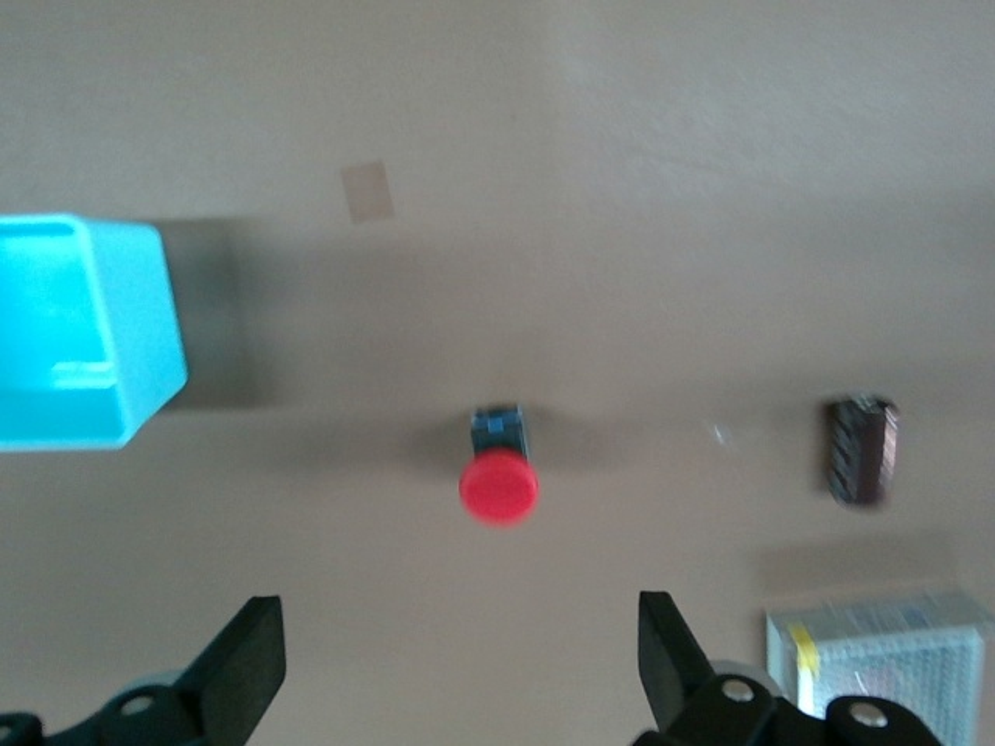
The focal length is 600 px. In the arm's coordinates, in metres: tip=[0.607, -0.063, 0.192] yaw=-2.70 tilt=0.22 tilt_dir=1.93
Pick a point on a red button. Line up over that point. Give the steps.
Red button: at (499, 482)
Spot straight below the gripper: (489, 383)
Error right in the picture ≈ 0.007 m
Error up in the picture ≈ -0.027 m
Picture right, in the arm's axes = (cos(yaw), sin(yaw)) = (cos(-2.70), sin(-2.70)) = (-0.904, -0.427)
Picture up, in the arm's axes = (-sin(yaw), cos(yaw)) = (0.427, -0.904)
Move = error right · picture right + error up · picture up = 0.007 · (-0.904, -0.427) + (-0.027) · (0.427, -0.904) = (-0.018, 0.021) m
New position = tip + move = (0.607, -0.063) + (-0.018, 0.021) = (0.589, -0.042) m
Length of the move = √((-0.018)² + 0.021²) = 0.028 m
Lined up before moving (within 0.02 m)? 0.028 ≥ 0.02, so no
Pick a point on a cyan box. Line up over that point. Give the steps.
Cyan box: at (90, 348)
Spot straight below the gripper: (489, 383)
Error right in the picture ≈ -0.229 m
Error up in the picture ≈ 0.026 m
Picture right, in the arm's axes = (cos(yaw), sin(yaw)) = (cos(-2.70), sin(-2.70)) = (-0.904, -0.427)
Picture up, in the arm's axes = (-sin(yaw), cos(yaw)) = (0.427, -0.904)
Move = error right · picture right + error up · picture up = -0.229 · (-0.904, -0.427) + 0.026 · (0.427, -0.904) = (0.218, 0.074) m
New position = tip + move = (0.607, -0.063) + (0.218, 0.074) = (0.825, 0.011) m
Length of the move = √(0.218² + 0.074²) = 0.230 m
Lined up before moving (within 0.02 m)? 0.230 ≥ 0.02, so no
